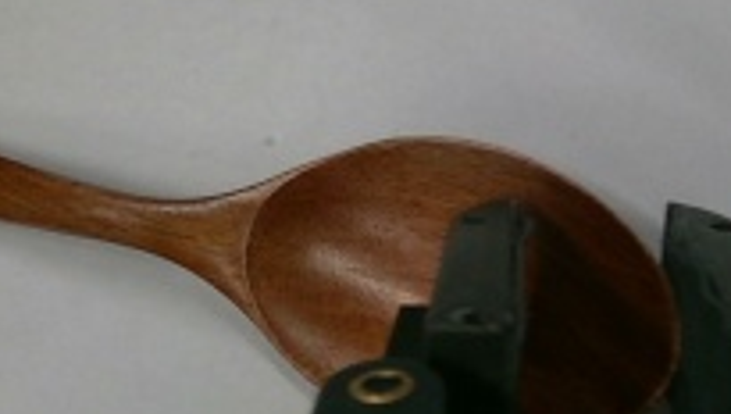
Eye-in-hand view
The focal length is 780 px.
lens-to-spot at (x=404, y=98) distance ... 13.4 cm.
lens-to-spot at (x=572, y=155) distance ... 11.9 cm.
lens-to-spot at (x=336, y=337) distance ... 9.8 cm.
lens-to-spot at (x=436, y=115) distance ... 13.0 cm.
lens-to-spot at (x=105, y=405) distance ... 13.0 cm.
